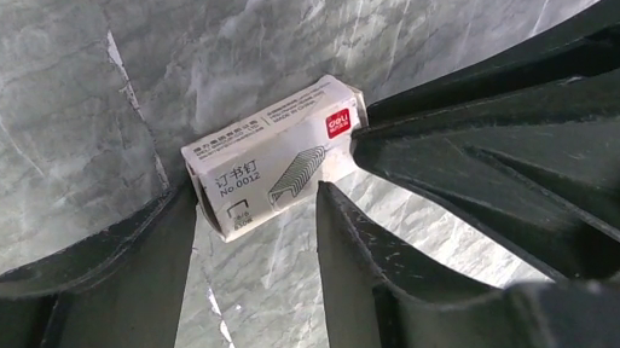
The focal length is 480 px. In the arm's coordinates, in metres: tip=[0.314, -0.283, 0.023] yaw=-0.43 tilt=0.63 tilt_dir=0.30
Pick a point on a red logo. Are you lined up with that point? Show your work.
Red logo: at (337, 122)
Where the gripper would land if lowered vertically: (254, 188)
Offset right in the picture ≈ 0.026 m
Offset up in the picture ≈ 0.020 m
Picture right, in the arm's axes = (cos(yaw), sin(yaw)) = (cos(-0.43), sin(-0.43)) = (0.909, -0.417)
Picture up, in the arm's axes = (-sin(yaw), cos(yaw)) = (0.417, 0.909)
Move = offset right * picture right + offset up * picture up = 0.026 * (0.909, -0.417) + 0.020 * (0.417, 0.909) = (0.032, 0.007) m
Target = tip + move = (0.314, -0.283) + (0.032, 0.007) = (0.346, -0.276) m
Distance to move = sqrt(0.032^2 + 0.007^2) = 0.033 m
Lined up (within 0.02 m)? 0.033 >= 0.02, so no
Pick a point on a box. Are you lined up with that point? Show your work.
Box: at (262, 164)
Where the gripper would land if lowered vertically: (254, 188)
Offset right in the picture ≈ 0.000 m
Offset up in the picture ≈ 0.011 m
Picture right, in the arm's axes = (cos(yaw), sin(yaw)) = (cos(-0.43), sin(-0.43)) = (0.909, -0.417)
Picture up, in the arm's axes = (-sin(yaw), cos(yaw)) = (0.417, 0.909)
Move = offset right * picture right + offset up * picture up = 0.000 * (0.909, -0.417) + 0.011 * (0.417, 0.909) = (0.005, 0.010) m
Target = tip + move = (0.314, -0.283) + (0.005, 0.010) = (0.319, -0.273) m
Distance to move = sqrt(0.005^2 + 0.010^2) = 0.011 m
Lined up (within 0.02 m)? 0.011 < 0.02, so yes
